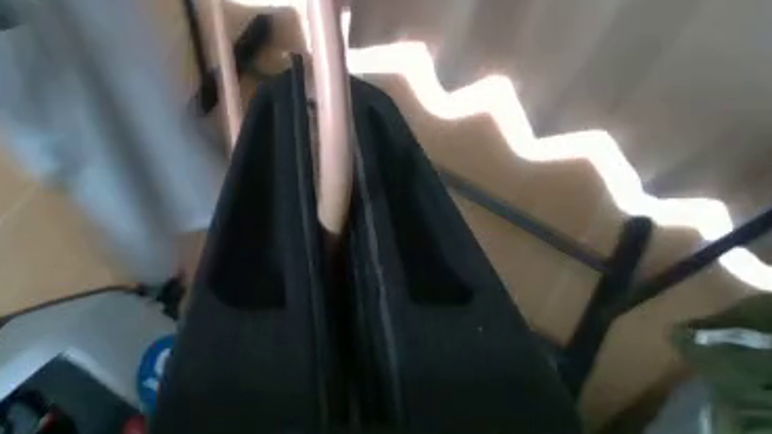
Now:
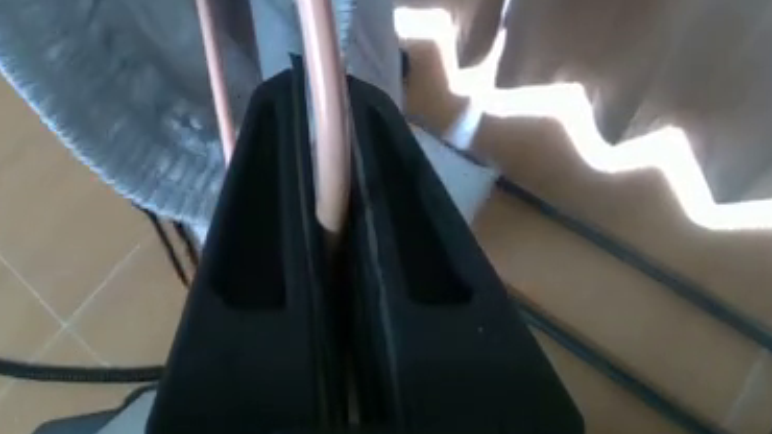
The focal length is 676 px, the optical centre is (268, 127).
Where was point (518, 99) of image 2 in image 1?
[368, 57]
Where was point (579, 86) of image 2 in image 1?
[420, 44]
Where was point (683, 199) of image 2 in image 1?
[508, 137]
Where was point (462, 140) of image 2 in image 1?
hidden
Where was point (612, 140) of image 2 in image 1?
[448, 89]
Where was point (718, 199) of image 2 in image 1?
[537, 135]
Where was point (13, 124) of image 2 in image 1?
out of view
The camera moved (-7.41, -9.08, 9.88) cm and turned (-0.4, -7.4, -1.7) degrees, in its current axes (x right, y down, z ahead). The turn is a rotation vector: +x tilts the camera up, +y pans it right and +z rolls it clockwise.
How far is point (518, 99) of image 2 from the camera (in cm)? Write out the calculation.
Same point in image 1: (368, 57)
Lens distortion: small
With the camera's turn undone = (368, 57) rotated by (0.4, 7.4, 1.7) degrees = (462, 55)
Disparity in x = 462 - 518 = -56 px
Pixels from centre = 462 - 268 = 194 px
Depth = (focal length * move right - pixels from centre * move ahead) / disparity = (676 * (-7.41) - 194 * 9.88) / (-56) = (-5009.16 - 1916.72) / (-56) = -6925.88 / (-56) = 123.7 cm
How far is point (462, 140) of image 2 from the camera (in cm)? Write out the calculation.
Same point in image 1: hidden, so can't triangulate
Depth by eye ~ 120.3 cm
